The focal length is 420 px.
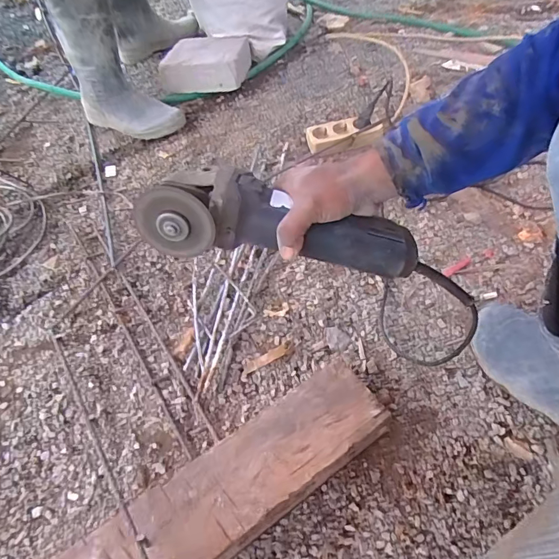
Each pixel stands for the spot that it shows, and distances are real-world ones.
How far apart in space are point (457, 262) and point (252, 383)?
383 mm

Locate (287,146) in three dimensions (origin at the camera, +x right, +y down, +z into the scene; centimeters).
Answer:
(1.8, -29.1, 93.2)

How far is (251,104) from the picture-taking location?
106.8 centimetres

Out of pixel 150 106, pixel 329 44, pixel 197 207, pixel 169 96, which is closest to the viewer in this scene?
pixel 197 207

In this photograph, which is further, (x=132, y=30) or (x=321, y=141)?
(x=132, y=30)

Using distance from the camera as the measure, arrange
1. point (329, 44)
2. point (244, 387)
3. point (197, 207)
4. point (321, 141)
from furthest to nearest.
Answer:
point (329, 44) → point (321, 141) → point (244, 387) → point (197, 207)

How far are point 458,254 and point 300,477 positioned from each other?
45.1 centimetres

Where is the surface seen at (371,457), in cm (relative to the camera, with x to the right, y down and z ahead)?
(11.2, 21.7, 51.8)

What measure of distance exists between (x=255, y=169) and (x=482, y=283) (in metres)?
0.506

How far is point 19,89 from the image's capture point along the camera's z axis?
1.153m

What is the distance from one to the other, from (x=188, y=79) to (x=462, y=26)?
2.662 ft

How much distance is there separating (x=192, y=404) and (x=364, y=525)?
0.841 ft

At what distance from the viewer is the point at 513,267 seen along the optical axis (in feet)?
2.220

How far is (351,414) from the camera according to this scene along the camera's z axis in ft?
1.629

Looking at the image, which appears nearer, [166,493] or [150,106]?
[166,493]

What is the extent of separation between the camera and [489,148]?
0.360 metres

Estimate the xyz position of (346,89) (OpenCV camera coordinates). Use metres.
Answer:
(0.170, -0.482, 1.078)

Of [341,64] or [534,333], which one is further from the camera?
[341,64]

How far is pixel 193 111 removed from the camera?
1.064m

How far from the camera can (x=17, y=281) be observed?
74.4 centimetres

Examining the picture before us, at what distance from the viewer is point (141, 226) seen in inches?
15.71

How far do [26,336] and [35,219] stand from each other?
0.946 feet

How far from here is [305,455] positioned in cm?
47.0
